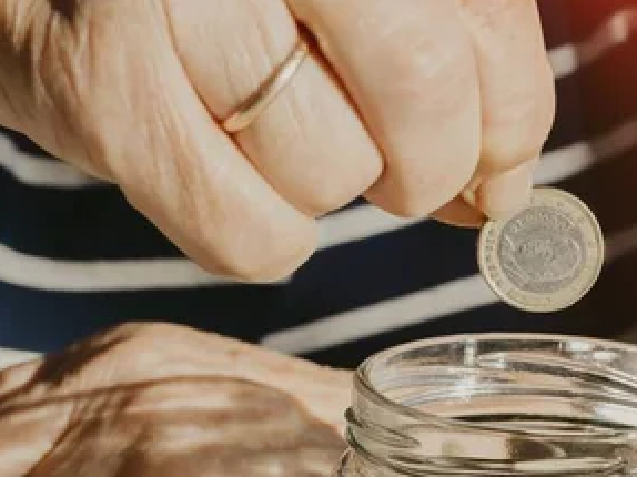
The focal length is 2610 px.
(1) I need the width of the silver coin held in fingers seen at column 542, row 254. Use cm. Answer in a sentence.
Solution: The true width of the silver coin held in fingers seen at column 542, row 254 is 2.2 cm.
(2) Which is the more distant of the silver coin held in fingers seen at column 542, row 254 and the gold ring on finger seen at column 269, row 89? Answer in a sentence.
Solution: In terms of distance to the camera, between the silver coin held in fingers seen at column 542, row 254 and the gold ring on finger seen at column 269, row 89 the larger belongs to the silver coin held in fingers.
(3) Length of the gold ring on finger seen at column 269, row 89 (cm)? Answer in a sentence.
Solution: Lengthwise, the gold ring on finger seen at column 269, row 89 comes in at around 2.1 cm.
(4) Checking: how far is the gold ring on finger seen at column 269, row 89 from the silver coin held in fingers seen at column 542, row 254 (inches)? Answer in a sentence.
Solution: The segment joining the gold ring on finger seen at column 269, row 89 and the silver coin held in fingers seen at column 542, row 254 has a length of 4.6 in.
